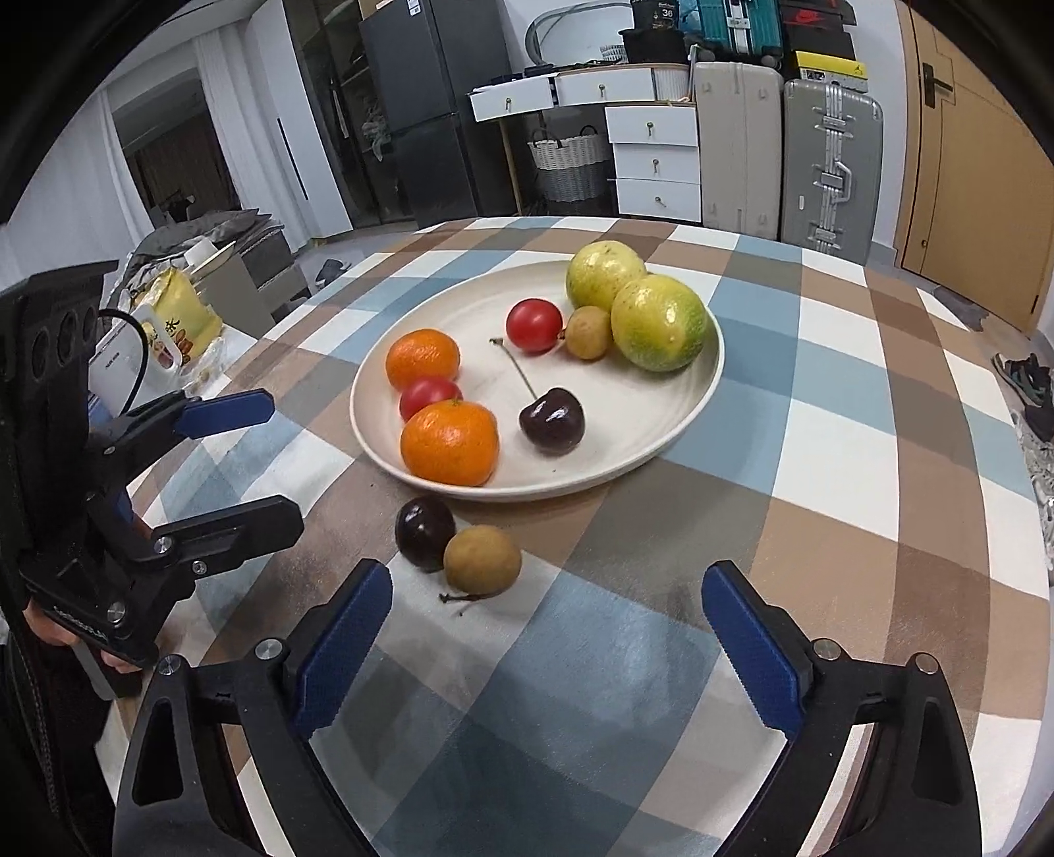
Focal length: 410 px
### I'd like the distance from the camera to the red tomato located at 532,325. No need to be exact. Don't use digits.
Twenty-four centimetres

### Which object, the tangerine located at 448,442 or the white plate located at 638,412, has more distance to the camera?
The white plate

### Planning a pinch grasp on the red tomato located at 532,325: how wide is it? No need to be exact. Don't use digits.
Three centimetres

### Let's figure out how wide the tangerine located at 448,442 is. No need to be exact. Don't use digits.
Four centimetres

